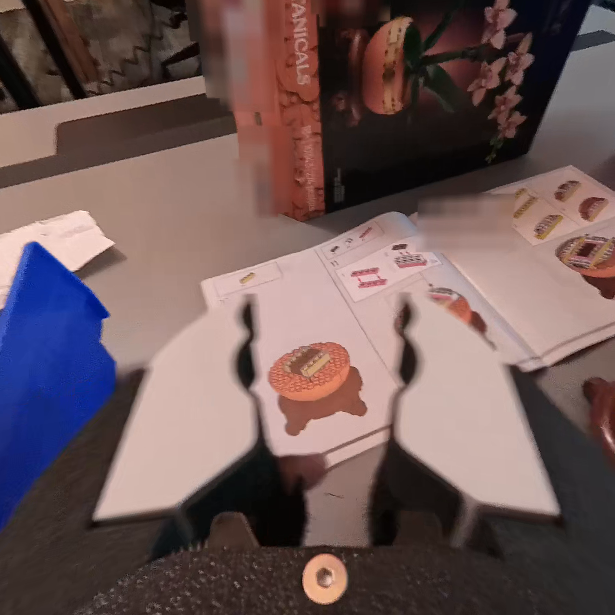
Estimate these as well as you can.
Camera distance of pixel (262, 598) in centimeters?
4.7
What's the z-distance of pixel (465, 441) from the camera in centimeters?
7.0
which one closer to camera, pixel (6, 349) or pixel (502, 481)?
pixel (502, 481)
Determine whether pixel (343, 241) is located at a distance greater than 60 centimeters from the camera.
no
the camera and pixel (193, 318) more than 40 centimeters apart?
no
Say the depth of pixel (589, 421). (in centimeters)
21.4
